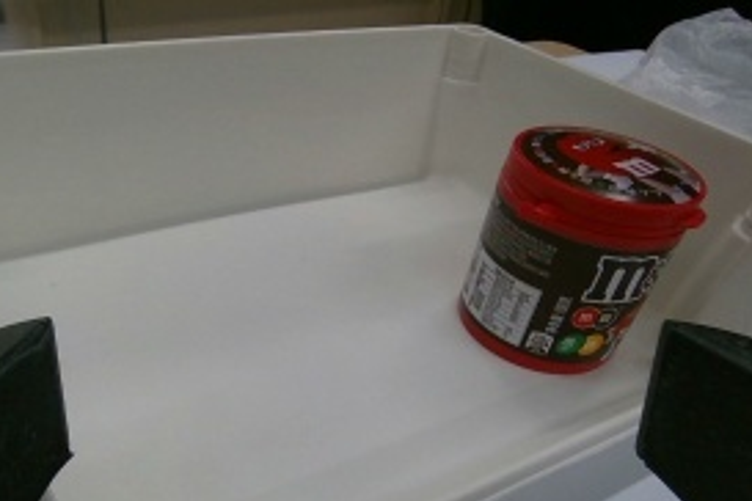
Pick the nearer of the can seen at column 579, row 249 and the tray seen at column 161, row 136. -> can
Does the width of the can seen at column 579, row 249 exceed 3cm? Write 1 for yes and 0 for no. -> 1
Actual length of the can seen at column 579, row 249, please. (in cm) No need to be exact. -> 9
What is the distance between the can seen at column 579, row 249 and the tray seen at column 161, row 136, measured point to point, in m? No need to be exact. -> 0.18
